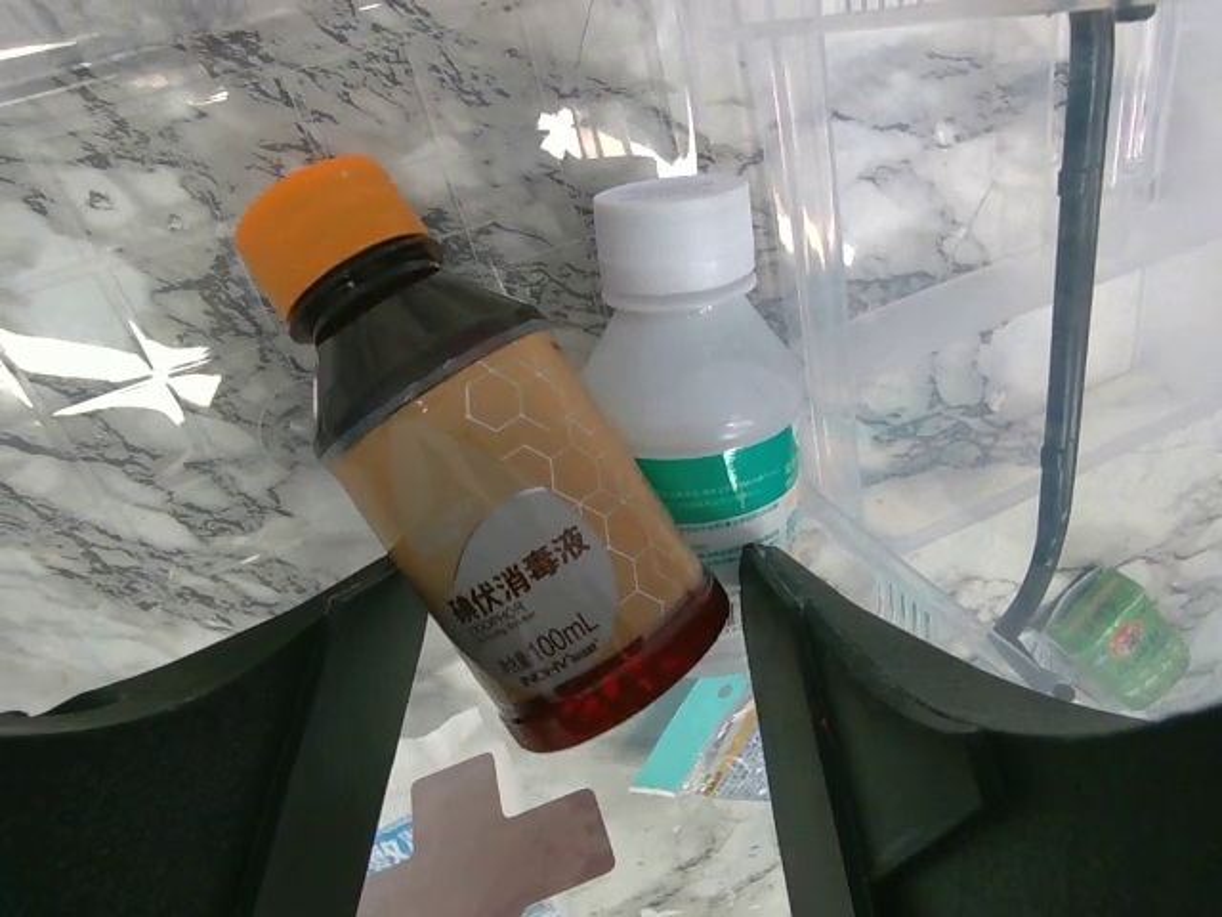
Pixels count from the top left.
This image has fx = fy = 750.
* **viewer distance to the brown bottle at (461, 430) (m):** 0.111
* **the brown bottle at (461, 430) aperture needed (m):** 0.040
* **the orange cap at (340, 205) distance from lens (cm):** 11.4
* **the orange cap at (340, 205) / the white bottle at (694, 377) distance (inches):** 2.6
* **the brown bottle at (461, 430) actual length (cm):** 9.8
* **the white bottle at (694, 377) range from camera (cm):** 13.7
